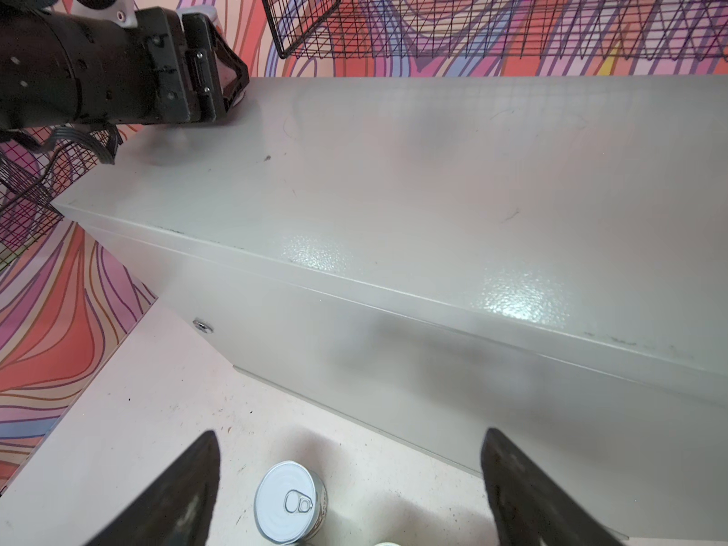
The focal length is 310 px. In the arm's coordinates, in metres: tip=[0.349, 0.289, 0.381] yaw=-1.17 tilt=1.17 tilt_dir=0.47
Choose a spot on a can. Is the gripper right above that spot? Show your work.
Can: at (291, 492)
Spot straight below the gripper: (395, 522)
Gap right in the picture ≈ -0.115 m
Gap up in the picture ≈ 0.027 m
Picture right, in the arm's axes = (cos(yaw), sin(yaw)) = (cos(-1.17), sin(-1.17)) = (0.390, -0.921)
Picture up, in the arm's axes = (-sin(yaw), cos(yaw)) = (0.921, 0.390)
Move = gap right * picture right + gap up * picture up = -0.115 * (0.390, -0.921) + 0.027 * (0.921, 0.390) = (-0.020, 0.116) m
Target = tip + move = (0.349, 0.289) + (-0.020, 0.116) = (0.329, 0.405) m
Length of the move = sqrt((-0.020)^2 + 0.116^2) = 0.118 m
Lined up (within 0.02 m)? 0.118 >= 0.02, so no
